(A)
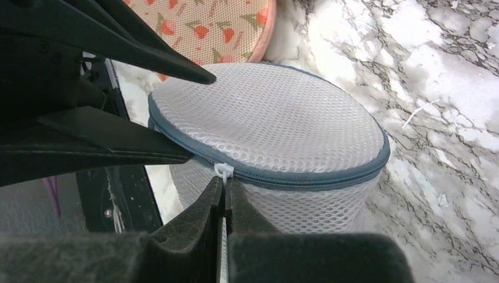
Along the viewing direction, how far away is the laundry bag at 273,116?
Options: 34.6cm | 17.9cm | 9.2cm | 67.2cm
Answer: 17.9cm
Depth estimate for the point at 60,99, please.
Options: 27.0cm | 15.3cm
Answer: 15.3cm
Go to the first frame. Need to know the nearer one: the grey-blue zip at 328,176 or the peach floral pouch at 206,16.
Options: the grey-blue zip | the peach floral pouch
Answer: the grey-blue zip
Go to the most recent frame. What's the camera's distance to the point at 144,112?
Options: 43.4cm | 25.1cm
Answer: 43.4cm
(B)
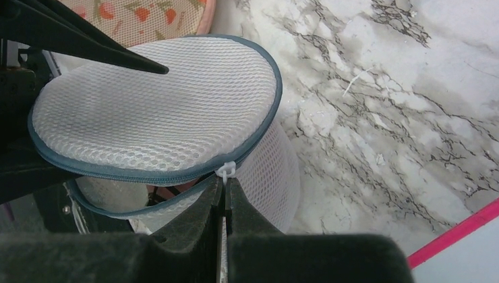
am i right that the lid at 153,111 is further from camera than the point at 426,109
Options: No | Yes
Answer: No
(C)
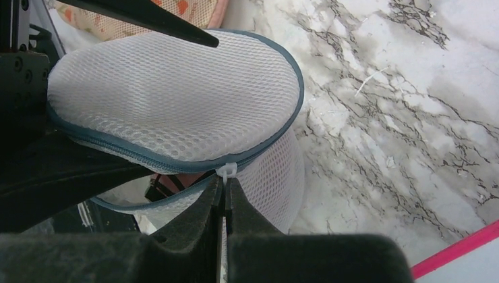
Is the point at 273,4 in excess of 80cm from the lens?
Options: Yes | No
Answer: No
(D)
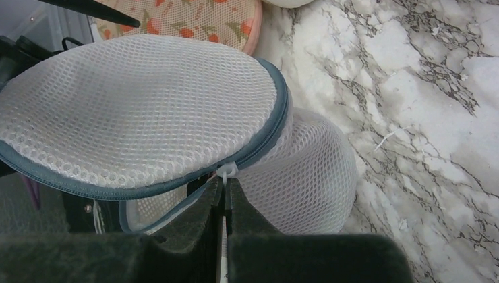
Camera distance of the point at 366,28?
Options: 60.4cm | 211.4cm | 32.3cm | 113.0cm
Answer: 32.3cm
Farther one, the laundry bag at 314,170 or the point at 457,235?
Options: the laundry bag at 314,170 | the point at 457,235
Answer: the point at 457,235
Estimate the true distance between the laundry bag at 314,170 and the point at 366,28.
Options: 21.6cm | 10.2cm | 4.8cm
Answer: 21.6cm
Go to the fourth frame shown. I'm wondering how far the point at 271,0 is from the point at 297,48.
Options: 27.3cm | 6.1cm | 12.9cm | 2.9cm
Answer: 6.1cm
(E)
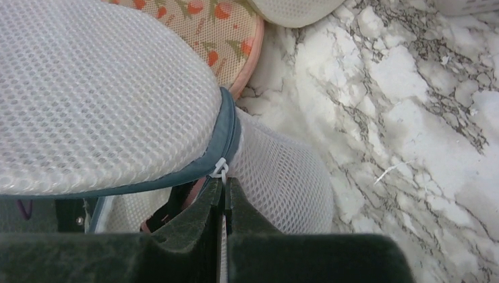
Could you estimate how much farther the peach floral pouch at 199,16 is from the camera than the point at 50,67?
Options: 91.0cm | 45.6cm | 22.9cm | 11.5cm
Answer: 22.9cm
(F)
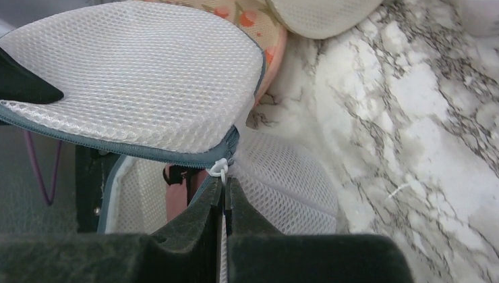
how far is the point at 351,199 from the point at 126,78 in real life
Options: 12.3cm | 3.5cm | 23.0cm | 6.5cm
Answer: 23.0cm
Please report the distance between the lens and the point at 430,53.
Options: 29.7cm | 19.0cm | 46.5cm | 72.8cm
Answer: 29.7cm
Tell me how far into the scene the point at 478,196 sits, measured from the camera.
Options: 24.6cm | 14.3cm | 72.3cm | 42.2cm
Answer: 24.6cm
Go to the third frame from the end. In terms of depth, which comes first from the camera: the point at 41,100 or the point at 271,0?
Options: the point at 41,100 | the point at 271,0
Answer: the point at 41,100
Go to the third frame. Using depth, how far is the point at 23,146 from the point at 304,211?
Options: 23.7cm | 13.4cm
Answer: 23.7cm
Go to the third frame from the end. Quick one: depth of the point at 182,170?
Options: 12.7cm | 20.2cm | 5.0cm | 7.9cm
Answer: 12.7cm
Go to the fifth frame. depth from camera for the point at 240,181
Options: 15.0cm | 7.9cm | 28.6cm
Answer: 15.0cm
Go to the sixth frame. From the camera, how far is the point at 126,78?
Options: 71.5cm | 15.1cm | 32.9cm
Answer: 15.1cm
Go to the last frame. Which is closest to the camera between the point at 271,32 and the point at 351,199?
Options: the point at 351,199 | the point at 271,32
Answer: the point at 351,199
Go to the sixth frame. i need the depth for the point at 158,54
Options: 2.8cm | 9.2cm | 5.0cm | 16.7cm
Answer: 16.7cm
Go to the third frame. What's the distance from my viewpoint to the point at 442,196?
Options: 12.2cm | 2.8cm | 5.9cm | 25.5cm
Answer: 25.5cm
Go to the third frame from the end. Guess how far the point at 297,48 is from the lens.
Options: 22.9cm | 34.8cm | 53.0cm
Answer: 34.8cm
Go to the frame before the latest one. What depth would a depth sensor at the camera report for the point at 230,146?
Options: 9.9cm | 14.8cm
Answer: 14.8cm
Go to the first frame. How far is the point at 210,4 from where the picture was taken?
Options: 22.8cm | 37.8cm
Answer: 37.8cm
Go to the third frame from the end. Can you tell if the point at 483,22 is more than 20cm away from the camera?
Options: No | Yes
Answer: Yes
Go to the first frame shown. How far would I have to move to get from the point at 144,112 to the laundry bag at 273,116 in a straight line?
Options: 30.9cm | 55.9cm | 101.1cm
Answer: 30.9cm
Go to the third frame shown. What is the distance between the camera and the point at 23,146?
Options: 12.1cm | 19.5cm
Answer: 12.1cm
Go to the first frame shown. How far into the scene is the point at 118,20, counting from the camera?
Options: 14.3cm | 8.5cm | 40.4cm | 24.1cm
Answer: 14.3cm
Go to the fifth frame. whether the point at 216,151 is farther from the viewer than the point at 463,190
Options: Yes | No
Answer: No
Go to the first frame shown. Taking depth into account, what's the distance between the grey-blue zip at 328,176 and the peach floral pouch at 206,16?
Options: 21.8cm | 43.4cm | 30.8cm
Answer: 30.8cm
